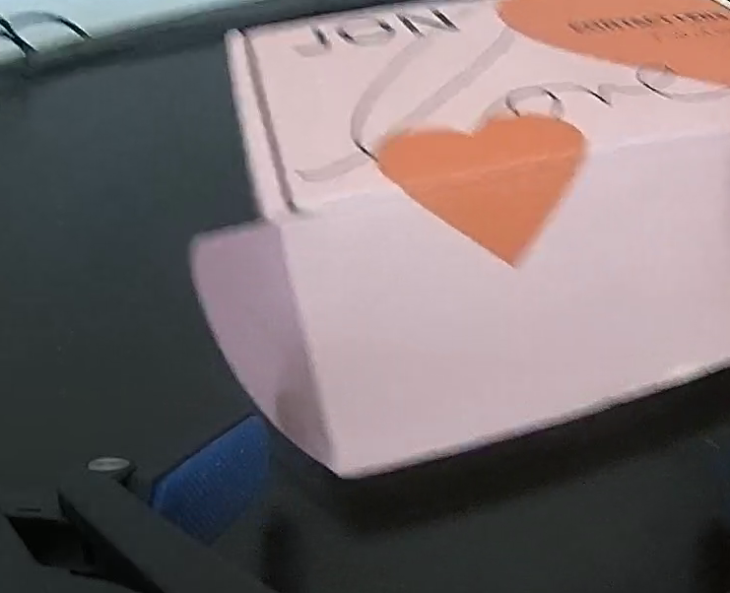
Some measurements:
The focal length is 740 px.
The distance from the camera to the spot at (x=355, y=572) is 15.0 centimetres.
Comparing how far the spot at (x=14, y=417) and the spot at (x=417, y=288) are from the camera, the farther is the spot at (x=14, y=417).
Of the spot at (x=127, y=149) and the spot at (x=52, y=384), the one with the larger depth is the spot at (x=127, y=149).
In terms of distance to the camera, between the spot at (x=238, y=470) and the spot at (x=720, y=471) the larger belongs to the spot at (x=720, y=471).
